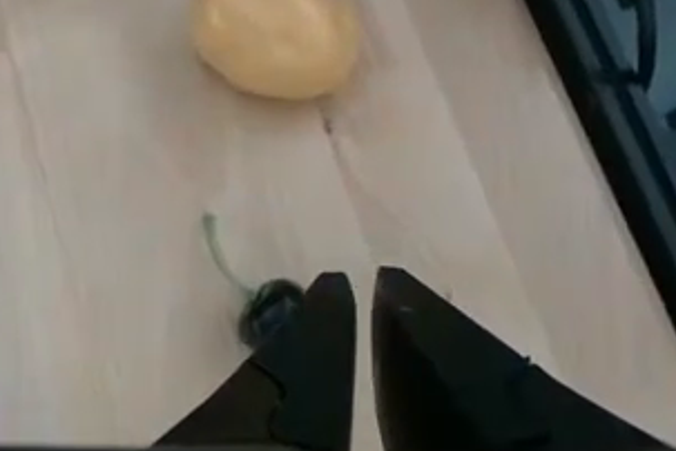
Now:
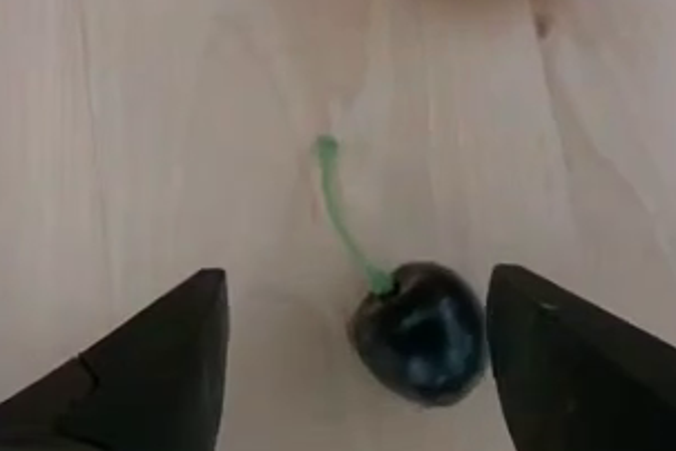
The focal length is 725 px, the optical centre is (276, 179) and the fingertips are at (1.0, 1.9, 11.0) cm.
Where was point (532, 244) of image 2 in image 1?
[341, 259]
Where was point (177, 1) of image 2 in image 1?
[100, 145]
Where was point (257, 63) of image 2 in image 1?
[157, 176]
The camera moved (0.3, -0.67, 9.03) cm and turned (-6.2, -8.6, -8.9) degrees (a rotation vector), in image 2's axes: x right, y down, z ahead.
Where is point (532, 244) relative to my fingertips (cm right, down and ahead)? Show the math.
Match in image 1: (341, 259)
Lens distortion: small
With the camera's turn undone = (341, 259) rotated by (6.2, 8.6, 8.9) degrees = (444, 199)
Shift in x = 444 − 532 = -88 px
Pixels from centre = 444 − 276 = 168 px
Depth = (focal length × move right − pixels from centre × move ahead) ÷ shift = (725 × 0.3 − 168 × 9.03) ÷ (-88) = (217.5 − 1517.04) ÷ (-88) = -1299.54 ÷ (-88) = 14.8 cm
Right of the camera = (x − centre x) × depth ÷ focal length = (532 − 276) × 14.8 ÷ 725 = 5.2 cm
Down from the camera = (y − centre y) × depth ÷ focal length = (244 − 179) × 14.8 ÷ 725 = 1.3 cm
Offset = (right, down, depth) − fingertips = (5.2, 1.3, 14.8) − (1.0, 1.9, 11.0) = (4.2, -0.6, 3.8) cm
Between the fingers? no
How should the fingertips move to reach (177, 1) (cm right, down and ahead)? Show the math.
Match in image 1: (100, 145)
Lens distortion: small
With the camera's turn undone = (100, 145) rotated by (6.2, 8.6, 8.9) degrees = (223, 49)
Shift in y = 49 − 1 = 48 px
Pixels from centre = 49 − 179 = -130 px
Depth = (focal length × move down − pixels from centre × move ahead) ÷ shift = (725 × (-0.67) − (-130) × 9.03) ÷ 48 = (-485.75 − (-1173.9)) ÷ 48 = 688.15 ÷ 48 = 14.3 cm
Right of the camera = (x − centre x) × depth ÷ focal length = (177 − 276) × 14.3 ÷ 725 = -2.0 cm
Down from the camera = (y − centre y) × depth ÷ focal length = (1 − 179) × 14.3 ÷ 725 = -3.5 cm
Offset = (right, down, depth) − fingertips = (-2.0, -3.5, 14.3) − (1.0, 1.9, 11.0) = (-3.0, -5.4, 3.3) cm
Between the fingers? no
